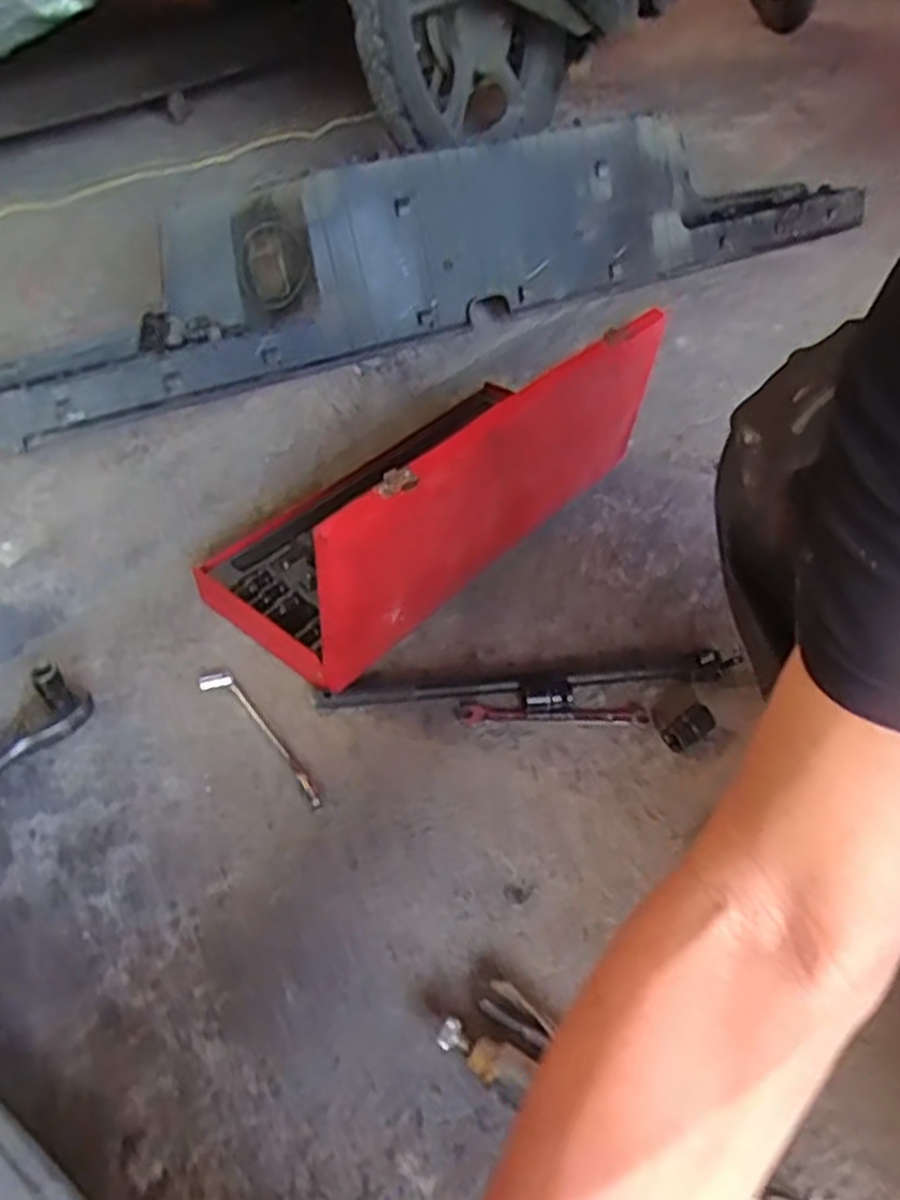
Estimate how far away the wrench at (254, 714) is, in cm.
70.0
